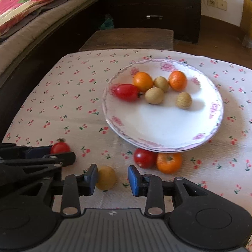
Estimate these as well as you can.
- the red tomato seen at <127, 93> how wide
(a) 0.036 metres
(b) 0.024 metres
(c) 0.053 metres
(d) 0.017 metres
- (a) 0.036 metres
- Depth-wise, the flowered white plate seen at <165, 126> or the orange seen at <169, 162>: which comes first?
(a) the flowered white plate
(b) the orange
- (b) the orange
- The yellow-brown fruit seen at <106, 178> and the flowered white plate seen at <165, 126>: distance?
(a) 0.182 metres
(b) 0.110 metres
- (b) 0.110 metres
